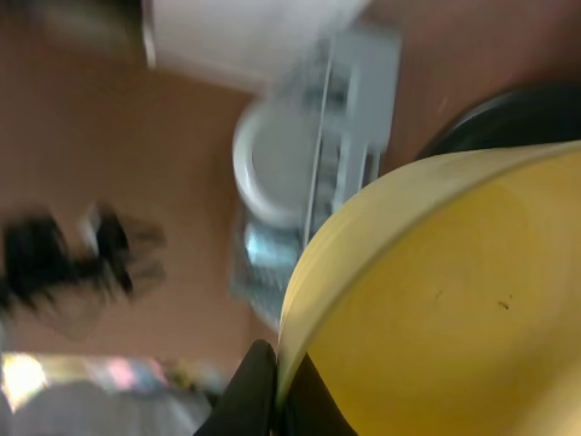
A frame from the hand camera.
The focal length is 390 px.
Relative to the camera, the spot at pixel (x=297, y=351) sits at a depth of 0.08 metres.
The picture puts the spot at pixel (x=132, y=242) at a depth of 0.60 metres.
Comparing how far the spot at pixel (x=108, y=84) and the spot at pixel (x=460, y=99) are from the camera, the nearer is the spot at pixel (x=460, y=99).
